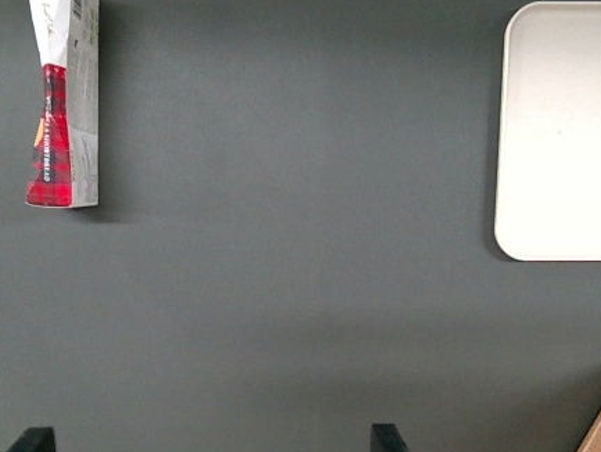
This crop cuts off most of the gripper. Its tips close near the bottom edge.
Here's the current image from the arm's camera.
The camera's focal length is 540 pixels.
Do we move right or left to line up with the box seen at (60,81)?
Left.

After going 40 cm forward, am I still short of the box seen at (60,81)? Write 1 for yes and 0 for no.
0

